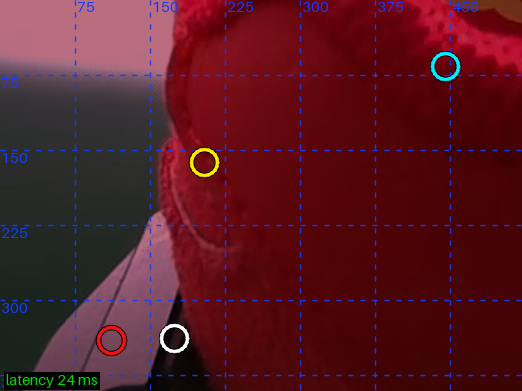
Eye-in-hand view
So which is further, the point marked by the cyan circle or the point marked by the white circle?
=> point marked by the white circle
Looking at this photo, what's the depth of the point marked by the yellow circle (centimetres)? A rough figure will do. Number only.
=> 6
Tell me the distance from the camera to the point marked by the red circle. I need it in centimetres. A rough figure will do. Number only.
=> 7
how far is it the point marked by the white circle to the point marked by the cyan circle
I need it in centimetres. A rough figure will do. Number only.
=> 4
